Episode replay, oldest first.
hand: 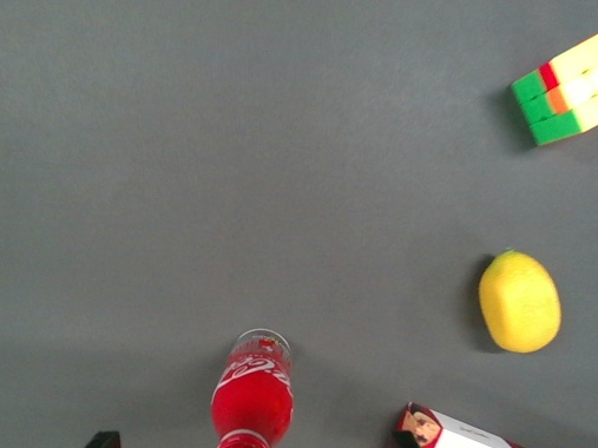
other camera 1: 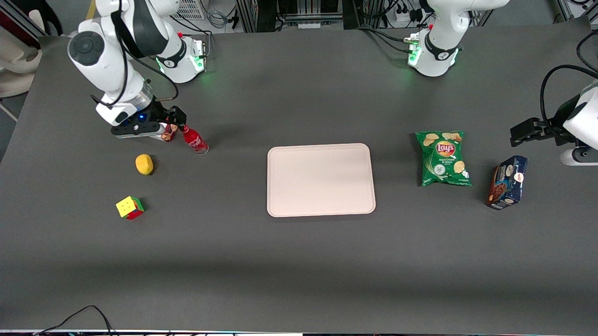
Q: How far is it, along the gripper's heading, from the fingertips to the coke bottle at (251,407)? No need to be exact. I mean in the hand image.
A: 107 millimeters
